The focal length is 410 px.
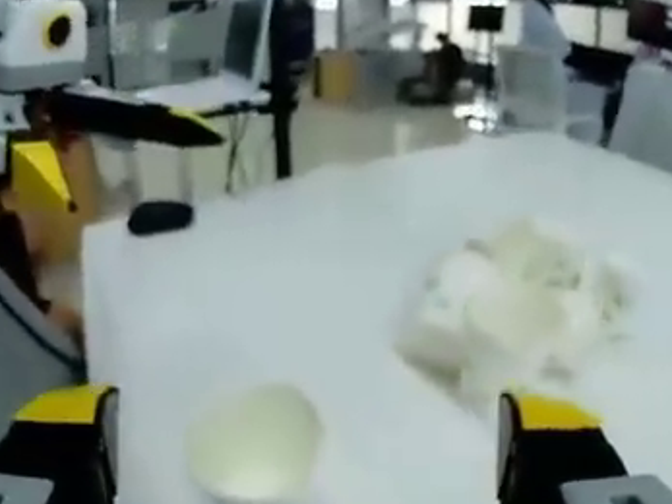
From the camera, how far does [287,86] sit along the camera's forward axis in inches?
29.46

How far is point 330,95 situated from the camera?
5228mm

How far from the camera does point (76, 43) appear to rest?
0.21 meters

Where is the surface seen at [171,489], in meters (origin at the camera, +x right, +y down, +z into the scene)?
(-0.100, 0.154, 0.215)

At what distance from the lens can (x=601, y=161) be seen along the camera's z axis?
2.785ft

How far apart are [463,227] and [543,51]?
1.71m

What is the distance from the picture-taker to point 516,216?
0.57 metres

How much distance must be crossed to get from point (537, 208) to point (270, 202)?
0.42m

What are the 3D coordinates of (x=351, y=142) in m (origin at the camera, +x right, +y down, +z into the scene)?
(0.155, -1.028, 3.786)

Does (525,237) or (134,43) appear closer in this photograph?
(525,237)

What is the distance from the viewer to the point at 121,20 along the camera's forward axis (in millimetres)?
4715

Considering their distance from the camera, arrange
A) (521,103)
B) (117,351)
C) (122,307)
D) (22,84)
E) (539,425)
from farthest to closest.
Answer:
(521,103)
(122,307)
(117,351)
(22,84)
(539,425)

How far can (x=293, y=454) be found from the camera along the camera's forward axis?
0.16 metres

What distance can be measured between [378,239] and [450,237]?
0.306ft

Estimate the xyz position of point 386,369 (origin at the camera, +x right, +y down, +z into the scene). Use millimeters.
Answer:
(41, 94, 320)

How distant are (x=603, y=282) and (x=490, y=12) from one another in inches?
186.10

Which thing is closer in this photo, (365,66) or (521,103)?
(521,103)

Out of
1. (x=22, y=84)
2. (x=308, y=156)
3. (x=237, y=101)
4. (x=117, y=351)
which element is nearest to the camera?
(x=22, y=84)

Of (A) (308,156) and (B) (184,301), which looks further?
(A) (308,156)

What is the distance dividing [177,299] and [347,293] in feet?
0.57

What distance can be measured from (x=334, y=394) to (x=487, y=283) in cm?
14.9

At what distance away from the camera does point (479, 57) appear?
196.18 inches

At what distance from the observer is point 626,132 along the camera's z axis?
2.851 ft
